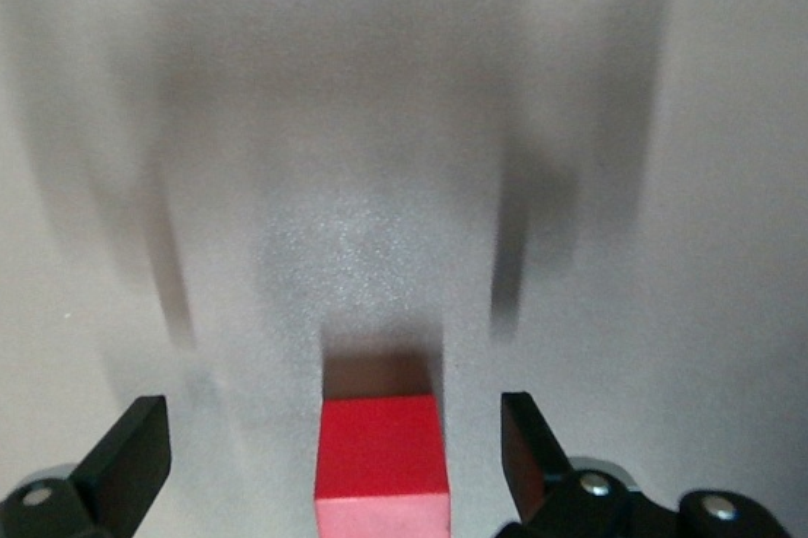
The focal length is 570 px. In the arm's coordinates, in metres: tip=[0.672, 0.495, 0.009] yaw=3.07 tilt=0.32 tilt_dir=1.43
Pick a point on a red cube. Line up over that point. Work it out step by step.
Red cube: at (381, 458)
Going straight down, the gripper lands at: (335, 403)
Gap right in the picture ≈ 0.013 m
Gap up in the picture ≈ -0.003 m
Picture right, in the arm's axes = (cos(yaw), sin(yaw)) = (cos(3.07), sin(3.07)) = (-0.997, 0.072)
Picture up, in the arm's axes = (-sin(yaw), cos(yaw)) = (-0.072, -0.997)
Move = gap right × picture right + gap up × picture up = 0.013 × (-0.997, 0.072) + (-0.003) × (-0.072, -0.997) = (-0.013, 0.004) m
Goal = tip + move = (0.672, 0.495) + (-0.013, 0.004) = (0.659, 0.499) m
Length of the move = √((-0.013)² + 0.004²) = 0.014 m
Lined up already (within 0.02 m)? 0.014 < 0.02, so yes
